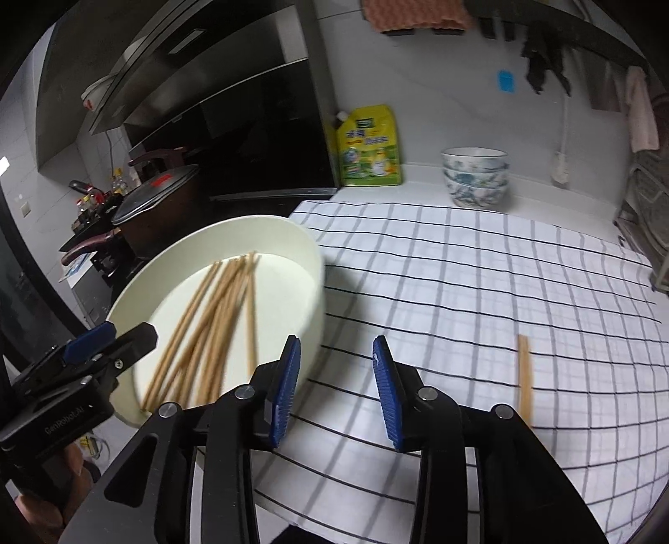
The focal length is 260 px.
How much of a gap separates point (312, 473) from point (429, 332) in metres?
0.168

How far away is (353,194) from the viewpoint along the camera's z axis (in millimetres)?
498

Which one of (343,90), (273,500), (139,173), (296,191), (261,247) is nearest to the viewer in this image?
(273,500)

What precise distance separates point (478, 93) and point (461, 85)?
36 millimetres

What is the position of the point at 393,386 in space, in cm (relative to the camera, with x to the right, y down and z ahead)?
(2.0, 3.5, 8.2)

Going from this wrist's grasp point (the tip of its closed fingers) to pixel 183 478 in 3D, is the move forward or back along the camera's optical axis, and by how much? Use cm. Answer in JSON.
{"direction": "back", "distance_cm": 8.1}

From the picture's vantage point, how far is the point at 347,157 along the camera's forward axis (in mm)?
496

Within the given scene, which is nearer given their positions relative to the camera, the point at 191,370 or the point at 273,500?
the point at 273,500

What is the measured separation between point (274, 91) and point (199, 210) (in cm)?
27.9

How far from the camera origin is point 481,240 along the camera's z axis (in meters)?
0.319

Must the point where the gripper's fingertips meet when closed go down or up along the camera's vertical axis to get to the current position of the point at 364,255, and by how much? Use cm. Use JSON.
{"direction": "up", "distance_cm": 7.7}

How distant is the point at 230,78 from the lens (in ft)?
1.275

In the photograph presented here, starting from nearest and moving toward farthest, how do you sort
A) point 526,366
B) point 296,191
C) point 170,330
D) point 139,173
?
point 526,366 < point 170,330 < point 296,191 < point 139,173

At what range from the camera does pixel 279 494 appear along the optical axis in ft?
0.478

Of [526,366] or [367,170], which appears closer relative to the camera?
[526,366]

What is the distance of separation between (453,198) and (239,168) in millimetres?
500

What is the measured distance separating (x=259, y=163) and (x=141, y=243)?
1.084ft

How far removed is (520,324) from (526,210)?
0.285 meters

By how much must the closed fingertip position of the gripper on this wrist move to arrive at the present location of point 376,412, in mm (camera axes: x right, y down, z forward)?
(33, 69, 64)

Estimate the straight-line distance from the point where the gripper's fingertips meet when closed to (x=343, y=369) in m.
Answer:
0.109

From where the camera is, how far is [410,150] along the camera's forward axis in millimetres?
460

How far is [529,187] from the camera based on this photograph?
0.380 metres

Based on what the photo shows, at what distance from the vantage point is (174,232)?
0.347 metres

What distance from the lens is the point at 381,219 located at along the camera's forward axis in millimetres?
388

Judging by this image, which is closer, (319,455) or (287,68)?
(319,455)

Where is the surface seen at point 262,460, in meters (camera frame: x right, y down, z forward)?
(-0.060, 0.144, 0.169)

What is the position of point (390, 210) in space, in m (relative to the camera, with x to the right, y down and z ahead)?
(0.087, -0.121, 0.395)
